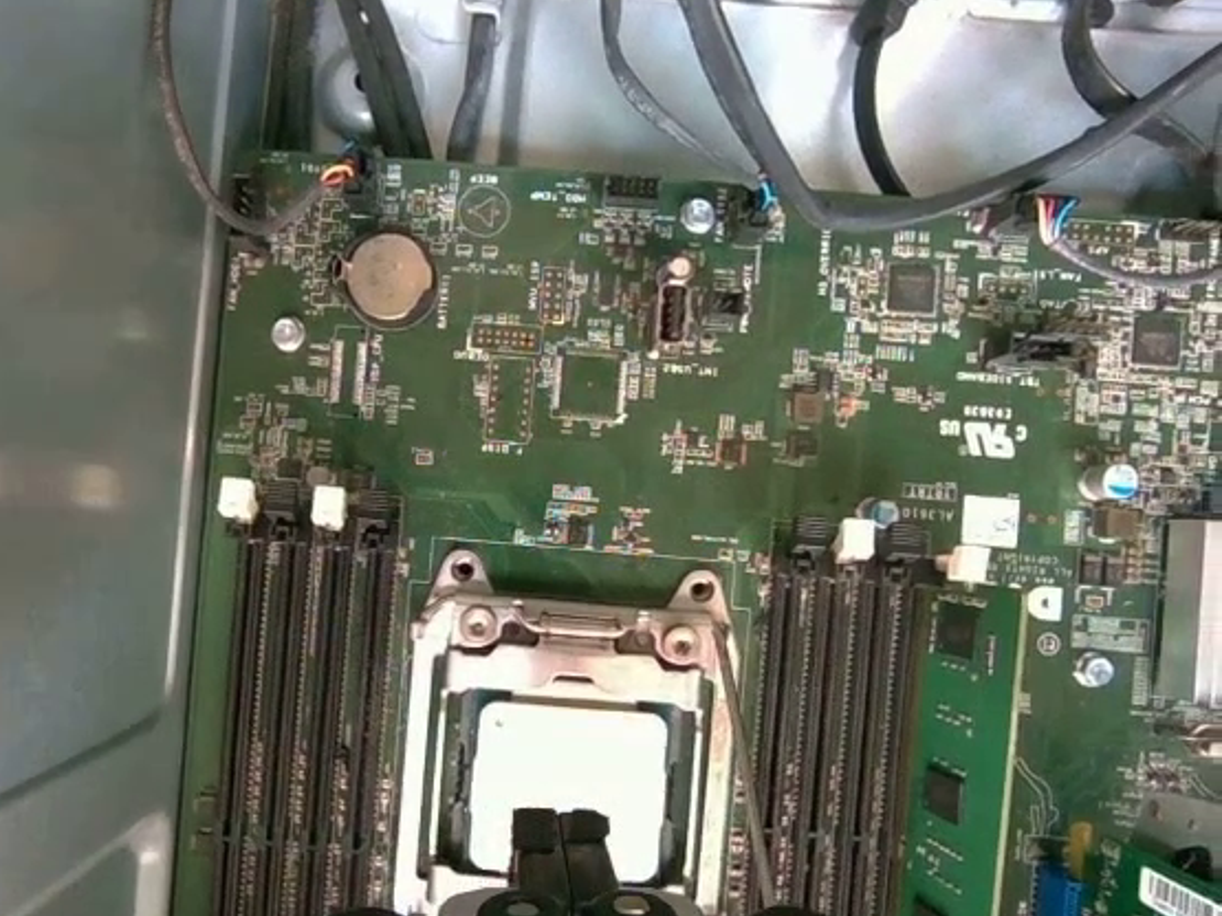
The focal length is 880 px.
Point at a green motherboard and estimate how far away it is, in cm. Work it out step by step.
Location: (930, 443)
Endpoints: (202, 568), (1159, 609)
Size in the image = √((1159 − 202)² + (609 − 568)²) = 958 px
True size ≈ 22.5 cm
Distance = focal length × true size ÷ size in the image = 880 × 22.5 ÷ 958 = 20.7 cm
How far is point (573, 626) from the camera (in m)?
0.200
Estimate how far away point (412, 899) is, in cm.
20.3
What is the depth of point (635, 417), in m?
0.206
